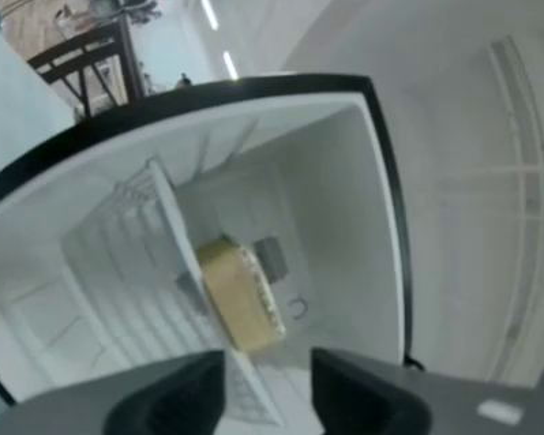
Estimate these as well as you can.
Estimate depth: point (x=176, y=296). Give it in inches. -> 12.0
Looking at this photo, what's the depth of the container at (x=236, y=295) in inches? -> 6.5
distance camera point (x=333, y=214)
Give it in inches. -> 10.4
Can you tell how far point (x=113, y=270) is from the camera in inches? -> 10.5
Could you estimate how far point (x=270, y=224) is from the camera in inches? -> 14.2
